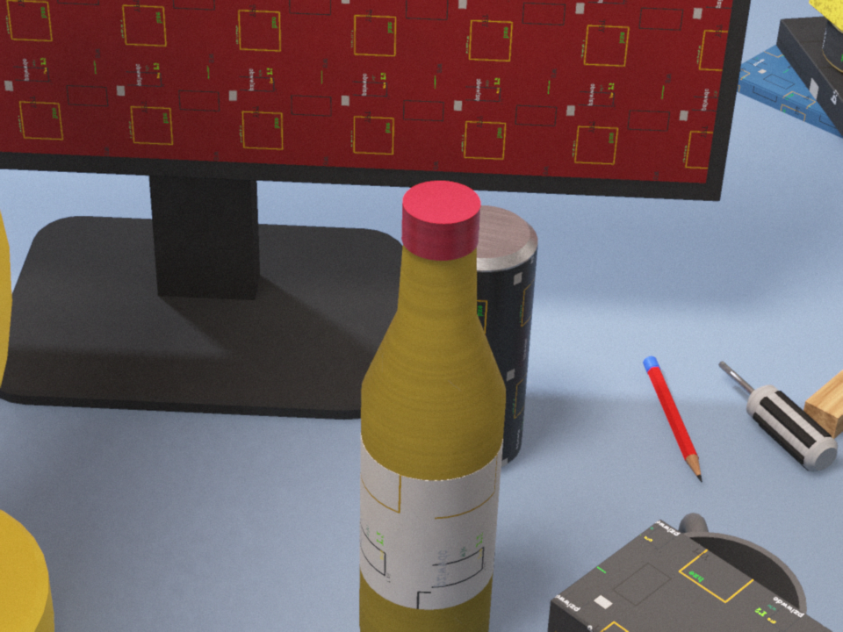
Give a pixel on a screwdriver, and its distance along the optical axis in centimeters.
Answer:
[788, 424], 90.0 centimeters

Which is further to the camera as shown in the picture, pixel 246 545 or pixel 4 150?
pixel 4 150

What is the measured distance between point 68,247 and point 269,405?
0.187 m

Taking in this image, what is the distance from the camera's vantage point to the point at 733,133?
46.10 inches

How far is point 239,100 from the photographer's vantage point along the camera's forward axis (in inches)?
35.46

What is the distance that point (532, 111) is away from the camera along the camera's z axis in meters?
0.898

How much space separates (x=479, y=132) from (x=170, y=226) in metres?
0.182

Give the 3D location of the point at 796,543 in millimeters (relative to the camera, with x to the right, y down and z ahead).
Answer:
(183, 111, 858)

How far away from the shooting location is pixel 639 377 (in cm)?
95.9

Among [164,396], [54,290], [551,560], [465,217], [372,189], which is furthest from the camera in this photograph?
[372,189]

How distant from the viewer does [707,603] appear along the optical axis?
56.6 centimetres

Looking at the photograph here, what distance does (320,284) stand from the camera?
1.003 metres

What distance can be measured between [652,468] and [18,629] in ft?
1.085

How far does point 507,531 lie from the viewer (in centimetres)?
85.9

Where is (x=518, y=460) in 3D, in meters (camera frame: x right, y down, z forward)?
(0.050, 0.074, 0.901)

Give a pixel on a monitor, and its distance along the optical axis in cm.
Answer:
(315, 122), 90.7 cm

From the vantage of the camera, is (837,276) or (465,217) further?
(837,276)

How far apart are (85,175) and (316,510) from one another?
343 millimetres

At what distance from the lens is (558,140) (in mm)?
907
